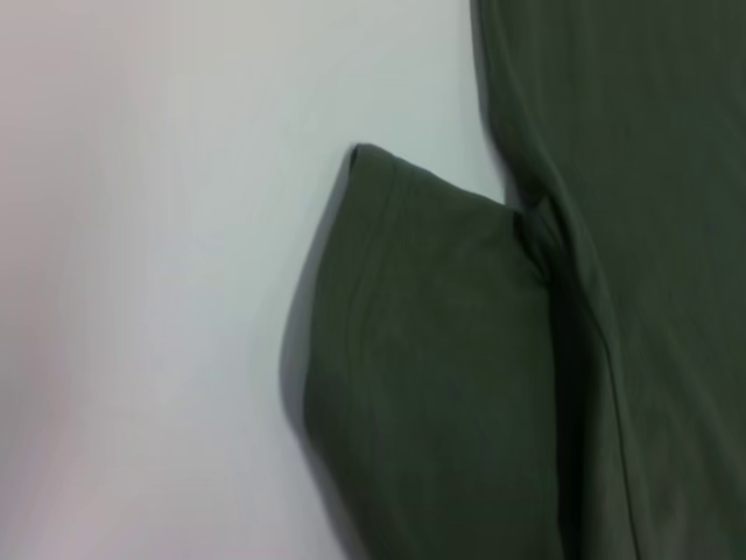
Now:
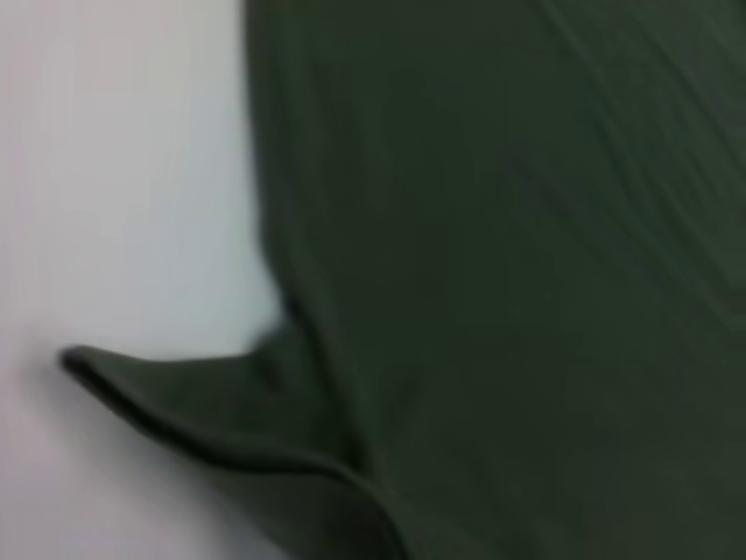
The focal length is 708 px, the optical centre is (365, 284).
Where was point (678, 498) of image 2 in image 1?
out of view
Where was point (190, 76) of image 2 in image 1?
out of view
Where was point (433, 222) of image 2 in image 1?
[640, 131]
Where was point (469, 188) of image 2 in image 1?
[675, 104]
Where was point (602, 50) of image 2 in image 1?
out of view
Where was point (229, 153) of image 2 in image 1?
[448, 22]
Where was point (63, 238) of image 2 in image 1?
[295, 76]
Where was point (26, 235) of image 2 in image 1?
[262, 65]
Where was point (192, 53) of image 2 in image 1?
out of view
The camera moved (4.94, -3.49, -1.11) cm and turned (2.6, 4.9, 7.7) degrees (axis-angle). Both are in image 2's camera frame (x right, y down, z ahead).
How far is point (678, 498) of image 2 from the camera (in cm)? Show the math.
Same point in image 1: out of view, so can't triangulate
Depth by eye ≈ 33.0 cm
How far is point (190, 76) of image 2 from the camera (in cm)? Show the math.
Same point in image 1: out of view, so can't triangulate
Depth by eye ≈ 28.8 cm
